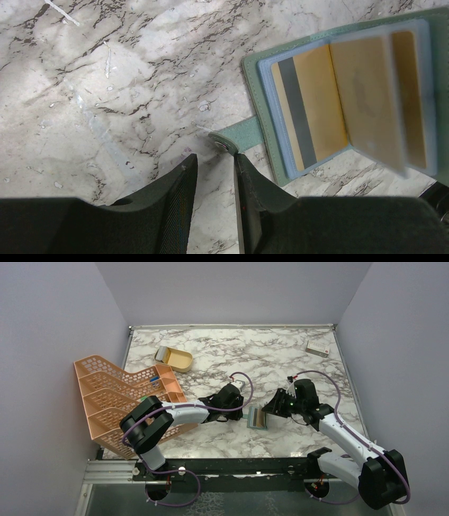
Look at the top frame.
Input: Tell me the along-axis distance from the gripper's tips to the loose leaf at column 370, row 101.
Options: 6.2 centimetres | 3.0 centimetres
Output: 3.0 centimetres
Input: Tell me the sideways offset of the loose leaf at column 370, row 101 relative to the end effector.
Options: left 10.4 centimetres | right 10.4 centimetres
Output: right 10.4 centimetres
